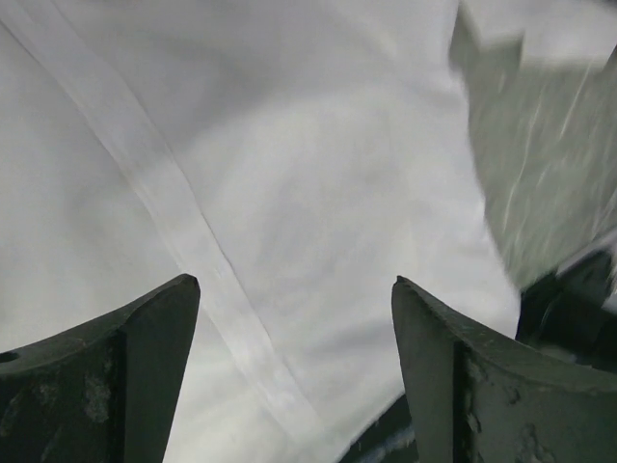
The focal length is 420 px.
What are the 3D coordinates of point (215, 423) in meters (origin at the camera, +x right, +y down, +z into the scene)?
(-0.066, 0.137, 0.293)

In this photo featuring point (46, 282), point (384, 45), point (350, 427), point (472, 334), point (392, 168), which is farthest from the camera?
point (350, 427)

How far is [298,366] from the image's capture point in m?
0.308

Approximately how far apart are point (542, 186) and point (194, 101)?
33.1 centimetres

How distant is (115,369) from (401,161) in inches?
9.81

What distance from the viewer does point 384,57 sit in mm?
268

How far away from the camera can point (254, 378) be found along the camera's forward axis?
0.975ft

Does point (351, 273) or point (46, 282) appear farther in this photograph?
point (351, 273)

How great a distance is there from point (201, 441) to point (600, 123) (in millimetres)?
459

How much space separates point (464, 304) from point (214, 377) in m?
0.226

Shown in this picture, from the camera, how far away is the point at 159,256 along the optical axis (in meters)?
0.237

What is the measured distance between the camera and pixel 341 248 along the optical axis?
0.299 metres

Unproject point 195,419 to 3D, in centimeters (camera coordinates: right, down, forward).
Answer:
(-7.8, 13.0, 28.6)

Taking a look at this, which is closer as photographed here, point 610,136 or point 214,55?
point 214,55

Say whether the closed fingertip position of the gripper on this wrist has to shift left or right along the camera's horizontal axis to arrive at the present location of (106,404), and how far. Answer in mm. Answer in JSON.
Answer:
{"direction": "left", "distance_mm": 35}

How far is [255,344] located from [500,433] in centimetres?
24.3

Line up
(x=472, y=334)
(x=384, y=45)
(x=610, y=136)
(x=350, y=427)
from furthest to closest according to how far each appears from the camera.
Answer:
(x=610, y=136) → (x=350, y=427) → (x=384, y=45) → (x=472, y=334)

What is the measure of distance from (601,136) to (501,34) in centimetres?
17.9

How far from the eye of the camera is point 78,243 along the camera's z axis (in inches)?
8.65

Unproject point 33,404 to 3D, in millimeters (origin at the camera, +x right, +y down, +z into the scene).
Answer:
(-41, 26, 61)

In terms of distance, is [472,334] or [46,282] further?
[46,282]

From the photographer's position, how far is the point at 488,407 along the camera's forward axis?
2.69 inches

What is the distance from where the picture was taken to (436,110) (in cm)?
29.6

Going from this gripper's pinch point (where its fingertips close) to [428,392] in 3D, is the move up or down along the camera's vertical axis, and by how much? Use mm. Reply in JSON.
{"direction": "down", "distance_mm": 21}

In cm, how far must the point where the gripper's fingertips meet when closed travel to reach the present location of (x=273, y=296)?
14.4

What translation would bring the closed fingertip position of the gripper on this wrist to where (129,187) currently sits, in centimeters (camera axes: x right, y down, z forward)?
(-9.1, -4.2, 7.4)

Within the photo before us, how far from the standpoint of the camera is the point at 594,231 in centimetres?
45.4
